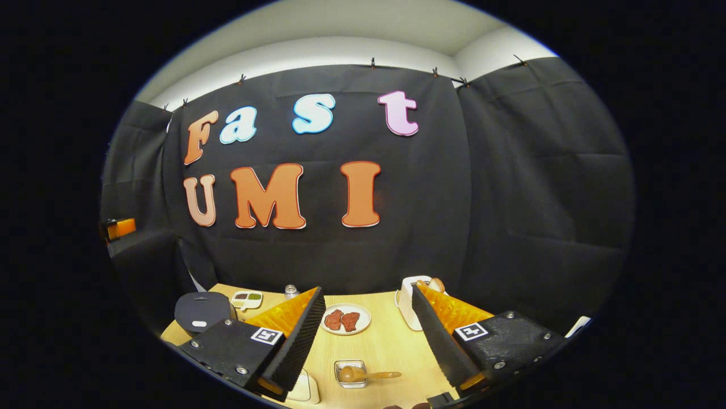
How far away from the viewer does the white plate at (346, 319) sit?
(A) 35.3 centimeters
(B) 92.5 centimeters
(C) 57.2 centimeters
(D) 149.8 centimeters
C

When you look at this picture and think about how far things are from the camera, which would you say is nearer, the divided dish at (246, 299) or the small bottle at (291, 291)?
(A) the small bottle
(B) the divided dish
A

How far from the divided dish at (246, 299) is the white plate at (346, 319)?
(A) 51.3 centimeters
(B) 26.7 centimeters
A

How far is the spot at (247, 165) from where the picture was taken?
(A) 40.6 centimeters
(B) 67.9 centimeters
B

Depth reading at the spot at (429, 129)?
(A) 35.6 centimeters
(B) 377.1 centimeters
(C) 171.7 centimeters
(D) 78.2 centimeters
D

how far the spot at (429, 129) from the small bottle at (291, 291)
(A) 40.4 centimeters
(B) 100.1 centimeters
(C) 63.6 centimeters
B

